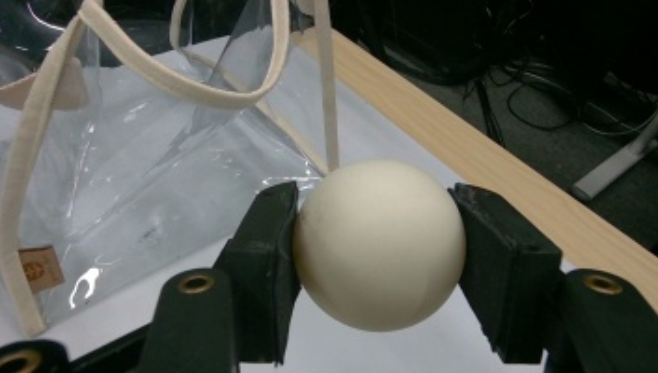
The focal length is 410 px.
Measured from the camera, the surface at (545,105) is 1.569 m away.
In camera coordinates, the surface at (131,280) has a depth of 0.291 m.
Weighing the surface at (153,191) against the surface at (38,284) for camera distance, the nearer is the surface at (38,284).
Between the surface at (493,47) and the surface at (299,179), the greater distance from the camera belongs to the surface at (493,47).
The surface at (114,209) is at a depth of 0.331 m.
